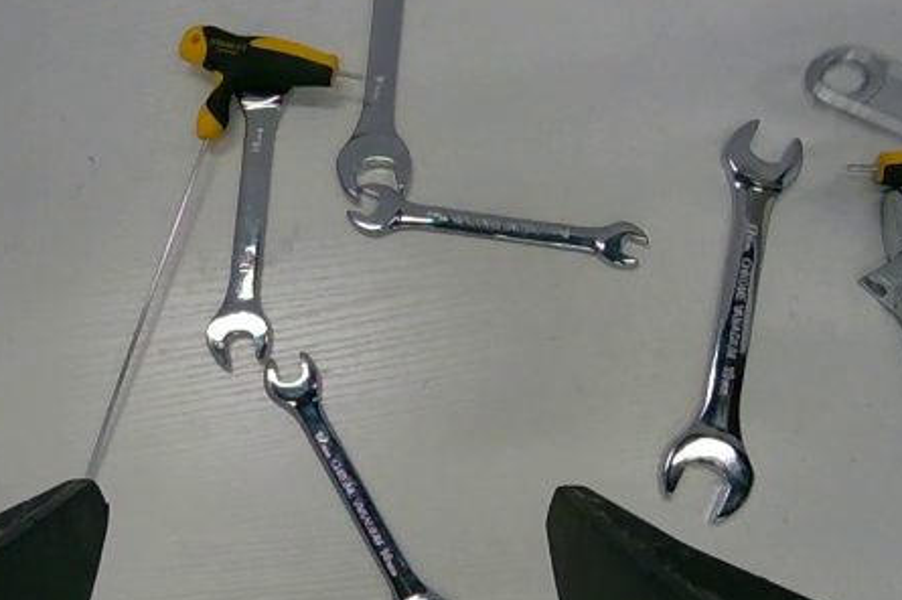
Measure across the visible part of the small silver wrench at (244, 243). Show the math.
Real size: about 11.9 cm
Opposite edges: (240, 338), (252, 95)
Size in the image = sqrt((252 - 240)^2 + (338 - 95)^2) = 243 px
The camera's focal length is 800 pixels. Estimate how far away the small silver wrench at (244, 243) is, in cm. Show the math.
Depth = focal length * real size / size in the image = 800 * 11.9 / 243 = 39.2 cm
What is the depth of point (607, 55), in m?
0.37
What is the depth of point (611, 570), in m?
0.12
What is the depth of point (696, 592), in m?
0.09
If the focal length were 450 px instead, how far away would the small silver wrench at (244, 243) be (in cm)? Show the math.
Depth = focal length * real size / size in the image = 450 * 11.9 / 243 = 22.0 cm
